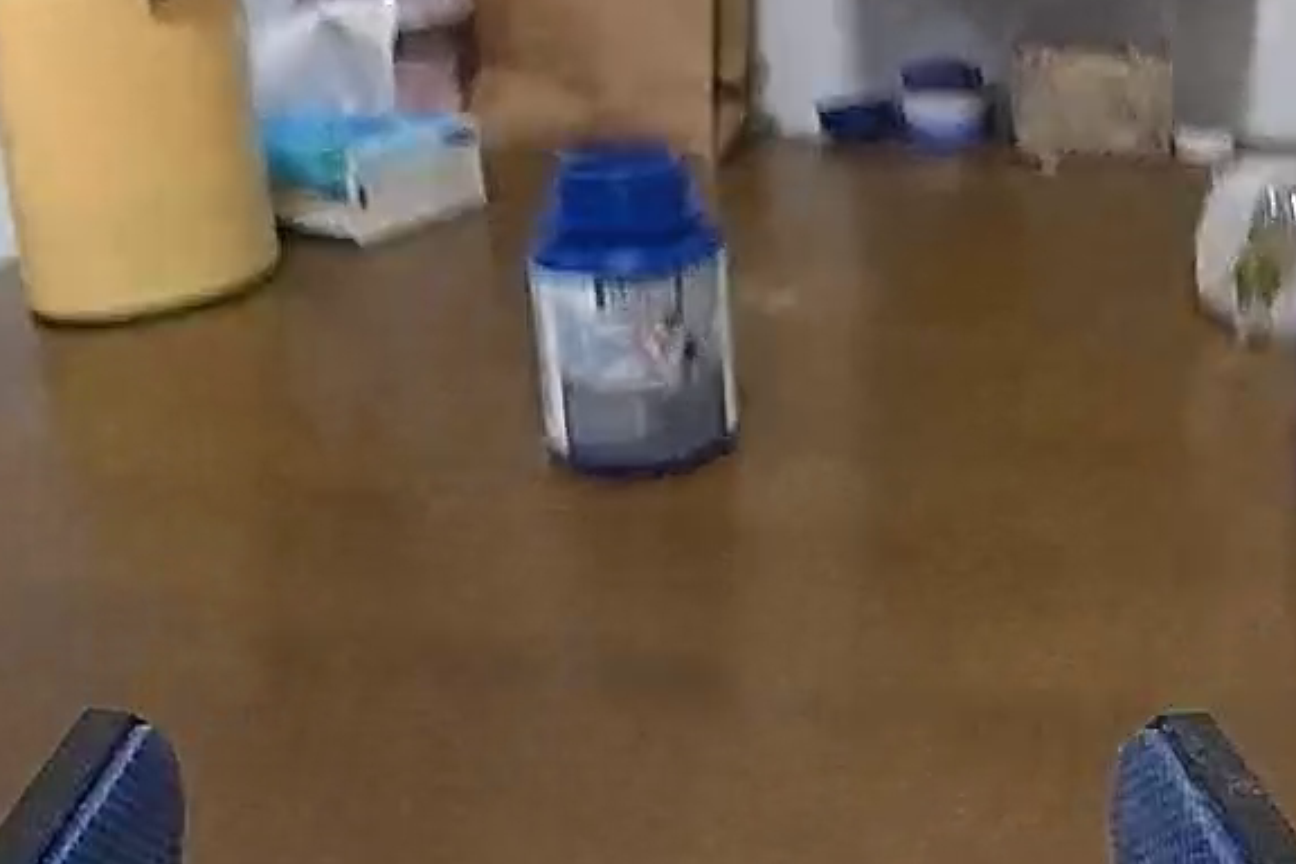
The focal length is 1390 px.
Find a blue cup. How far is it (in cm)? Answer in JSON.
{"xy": [633, 347], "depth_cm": 41.9}
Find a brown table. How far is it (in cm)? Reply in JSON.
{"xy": [784, 687], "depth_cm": 31.9}
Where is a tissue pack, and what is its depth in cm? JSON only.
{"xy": [372, 167], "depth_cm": 74.2}
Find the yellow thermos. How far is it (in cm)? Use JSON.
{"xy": [113, 46], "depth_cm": 61.0}
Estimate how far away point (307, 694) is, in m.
0.330
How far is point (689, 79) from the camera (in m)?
0.869
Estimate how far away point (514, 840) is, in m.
0.272
